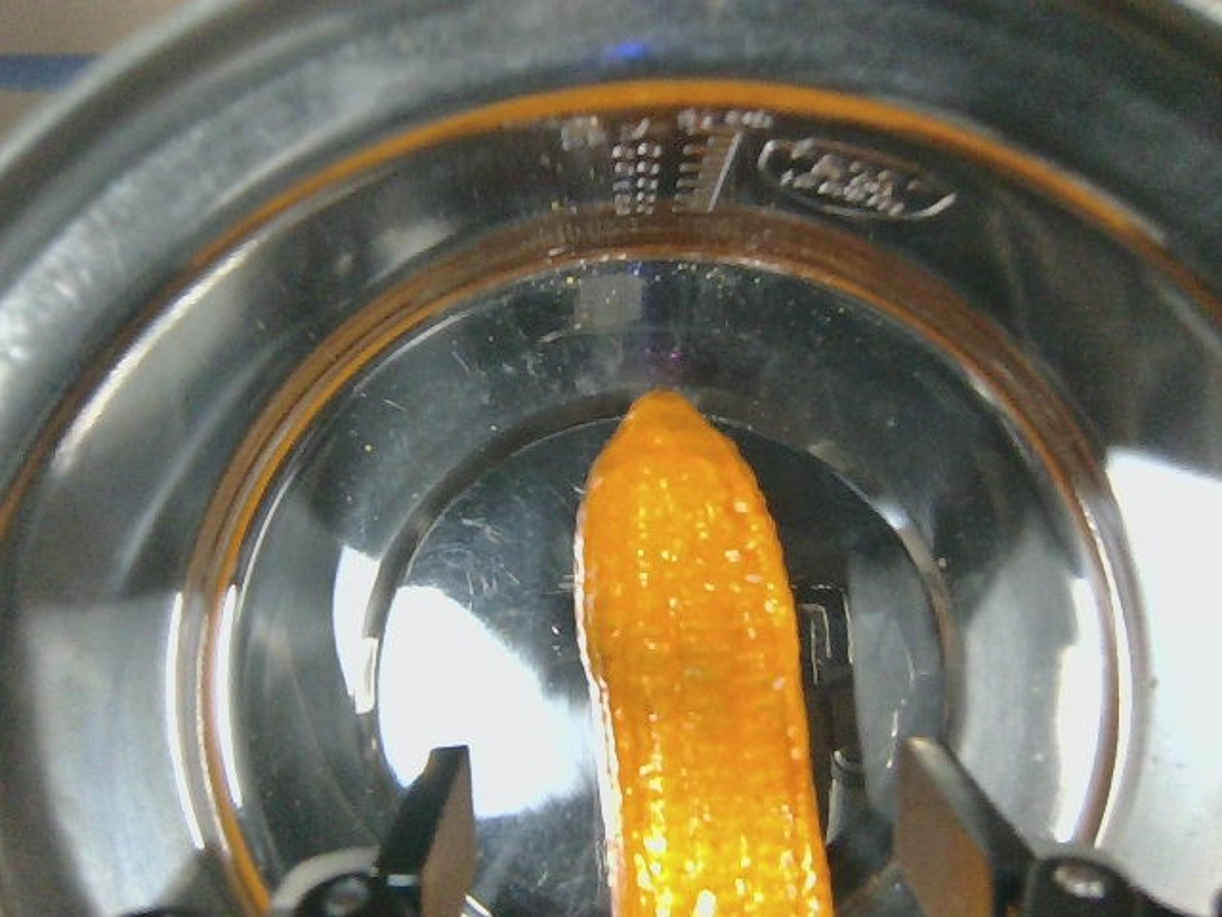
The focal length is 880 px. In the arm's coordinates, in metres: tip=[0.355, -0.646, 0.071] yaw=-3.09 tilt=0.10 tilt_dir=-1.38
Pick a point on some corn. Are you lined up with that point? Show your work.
Corn: pixel (684, 602)
Where the gripper would land: (682, 784)
Error right in the image ~ 0.001 m
Error up in the image ~ 0.034 m
Image right, in the arm's axes = (cos(yaw), sin(yaw)) = (cos(-3.09), sin(-3.09)) = (-0.999, -0.052)
Image up, in the arm's axes = (-sin(yaw), cos(yaw)) = (0.052, -0.999)
Move = error right * image right + error up * image up = 0.001 * (-0.999, -0.052) + 0.034 * (0.052, -0.999) = (0.001, -0.034) m
Target = tip + move = (0.355, -0.646) + (0.001, -0.034) = (0.356, -0.680) m
Length of the move = sqrt(0.001**2 + (-0.034)**2) = 0.034 m
Lined up (within 0.02 m)? 0.034 >= 0.02, so no
